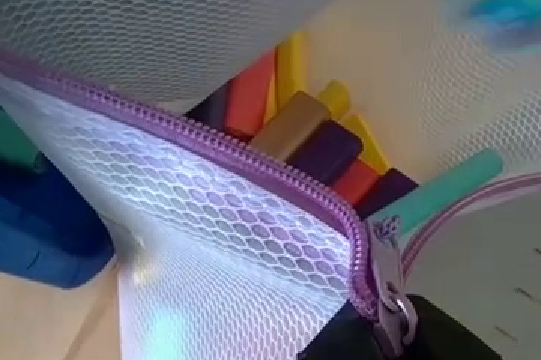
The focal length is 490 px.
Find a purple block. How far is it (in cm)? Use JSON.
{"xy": [331, 149], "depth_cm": 29.2}
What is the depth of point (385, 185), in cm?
29.8
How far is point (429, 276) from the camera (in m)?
0.322
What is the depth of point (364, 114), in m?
0.316
